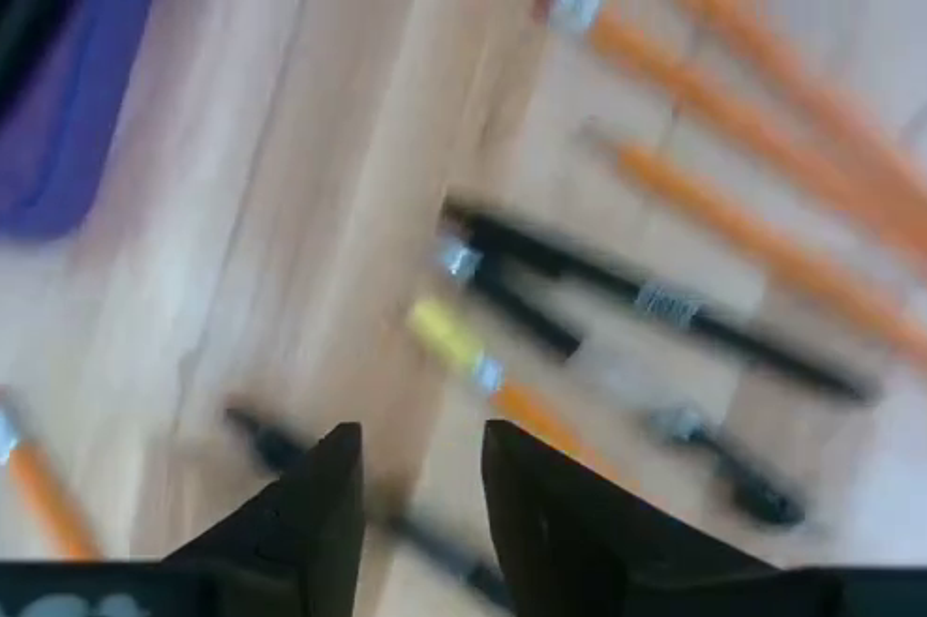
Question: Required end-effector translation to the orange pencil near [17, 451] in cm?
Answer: That's 11.7 centimeters to the left, 3.6 centimeters down and 6.1 centimeters forward.

